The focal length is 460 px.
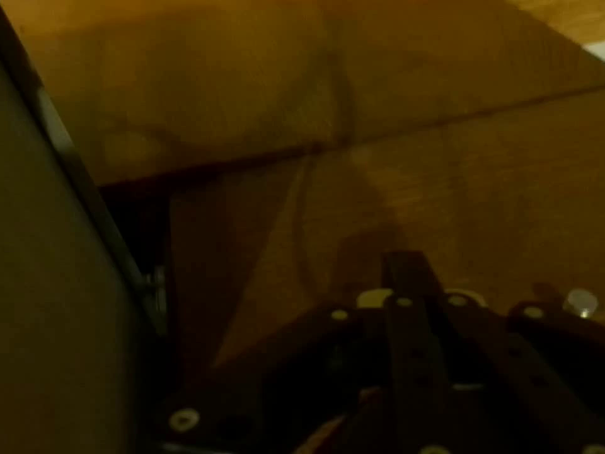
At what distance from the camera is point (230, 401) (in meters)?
0.091

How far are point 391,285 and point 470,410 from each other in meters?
0.059

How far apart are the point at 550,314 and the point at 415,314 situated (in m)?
0.035

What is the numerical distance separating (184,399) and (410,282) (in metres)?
0.076

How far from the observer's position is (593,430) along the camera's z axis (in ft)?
0.235

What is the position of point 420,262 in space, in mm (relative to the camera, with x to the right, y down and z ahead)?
(40, 12, 154)

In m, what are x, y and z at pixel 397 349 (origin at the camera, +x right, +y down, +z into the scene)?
(0.021, 0.026, 0.098)

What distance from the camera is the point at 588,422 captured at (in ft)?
0.240

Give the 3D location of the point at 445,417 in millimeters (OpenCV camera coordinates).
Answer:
(24, 32, 76)

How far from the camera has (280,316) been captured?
232mm

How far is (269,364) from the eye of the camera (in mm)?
101

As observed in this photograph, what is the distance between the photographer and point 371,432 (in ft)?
0.276

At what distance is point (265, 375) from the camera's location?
0.097 meters

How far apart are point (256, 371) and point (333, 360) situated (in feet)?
0.085

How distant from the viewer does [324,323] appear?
116 mm

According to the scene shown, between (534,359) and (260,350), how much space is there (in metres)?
0.059

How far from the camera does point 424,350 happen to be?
3.81 inches
